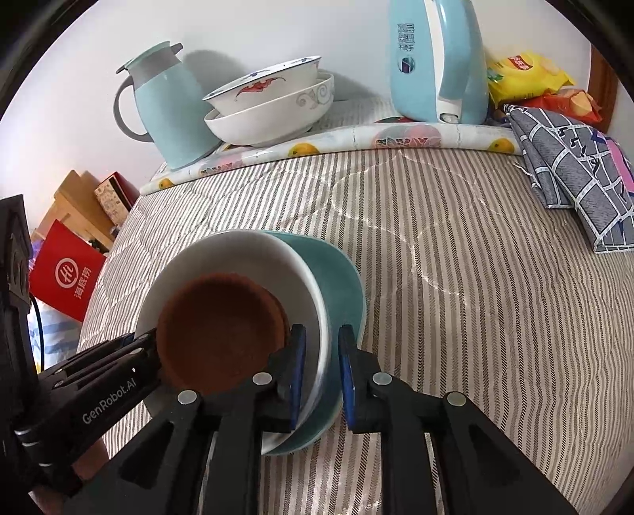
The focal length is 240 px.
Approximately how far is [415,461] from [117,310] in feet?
1.166

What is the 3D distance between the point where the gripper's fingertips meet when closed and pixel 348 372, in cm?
4.9

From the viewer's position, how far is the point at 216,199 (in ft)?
0.934

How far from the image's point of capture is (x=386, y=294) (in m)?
0.174

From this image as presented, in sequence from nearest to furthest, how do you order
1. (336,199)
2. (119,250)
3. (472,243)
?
(472,243), (336,199), (119,250)

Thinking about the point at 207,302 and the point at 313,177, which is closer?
the point at 207,302

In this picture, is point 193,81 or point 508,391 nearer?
point 508,391

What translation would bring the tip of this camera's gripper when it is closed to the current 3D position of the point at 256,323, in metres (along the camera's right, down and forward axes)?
(-0.036, -0.009, -0.007)

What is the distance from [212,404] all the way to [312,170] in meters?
0.256

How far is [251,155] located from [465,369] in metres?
0.322

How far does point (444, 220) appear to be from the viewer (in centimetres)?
19.3

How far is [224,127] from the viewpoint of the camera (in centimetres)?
24.7

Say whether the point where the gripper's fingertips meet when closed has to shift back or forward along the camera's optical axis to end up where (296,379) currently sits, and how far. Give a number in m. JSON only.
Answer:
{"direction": "back", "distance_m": 0.050}

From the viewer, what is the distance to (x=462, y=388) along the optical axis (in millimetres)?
128

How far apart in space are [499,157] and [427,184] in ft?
0.400

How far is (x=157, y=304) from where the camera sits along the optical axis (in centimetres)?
12.4

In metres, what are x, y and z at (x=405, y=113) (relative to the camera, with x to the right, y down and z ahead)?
(0.114, -0.217, 0.272)

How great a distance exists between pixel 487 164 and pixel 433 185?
0.289ft

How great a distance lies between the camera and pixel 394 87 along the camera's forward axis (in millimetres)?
256

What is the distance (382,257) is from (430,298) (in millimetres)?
50

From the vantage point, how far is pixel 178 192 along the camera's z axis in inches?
12.78

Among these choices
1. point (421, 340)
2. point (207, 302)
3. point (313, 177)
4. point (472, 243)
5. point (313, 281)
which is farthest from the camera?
point (313, 177)

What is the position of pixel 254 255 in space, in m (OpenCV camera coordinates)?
(-0.038, -0.009, 0.133)

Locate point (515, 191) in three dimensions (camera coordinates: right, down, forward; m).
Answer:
(0.205, -0.084, 0.189)

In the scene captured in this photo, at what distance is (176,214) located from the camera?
0.294m

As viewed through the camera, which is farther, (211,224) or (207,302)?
(211,224)

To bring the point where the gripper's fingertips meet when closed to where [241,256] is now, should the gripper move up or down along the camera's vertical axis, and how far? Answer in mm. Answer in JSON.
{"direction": "up", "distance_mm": 45}
